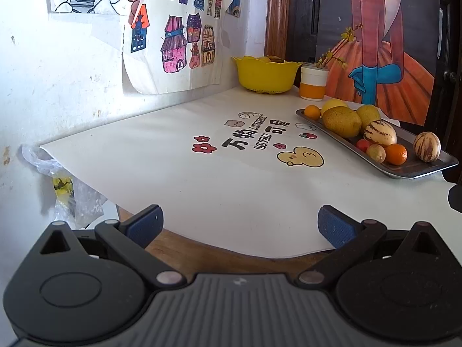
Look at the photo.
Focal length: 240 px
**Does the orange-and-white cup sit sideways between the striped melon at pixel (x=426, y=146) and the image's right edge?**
no

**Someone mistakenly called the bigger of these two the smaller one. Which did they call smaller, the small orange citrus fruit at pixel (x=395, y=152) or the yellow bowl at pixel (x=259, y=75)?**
the yellow bowl

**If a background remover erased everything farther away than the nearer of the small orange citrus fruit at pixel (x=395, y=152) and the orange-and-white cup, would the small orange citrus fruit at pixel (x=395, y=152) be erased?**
no

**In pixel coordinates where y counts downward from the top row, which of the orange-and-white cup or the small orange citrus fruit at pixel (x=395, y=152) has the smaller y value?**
the orange-and-white cup

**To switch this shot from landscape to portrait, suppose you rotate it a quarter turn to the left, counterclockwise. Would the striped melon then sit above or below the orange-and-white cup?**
above

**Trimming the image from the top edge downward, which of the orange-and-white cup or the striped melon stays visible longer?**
the striped melon

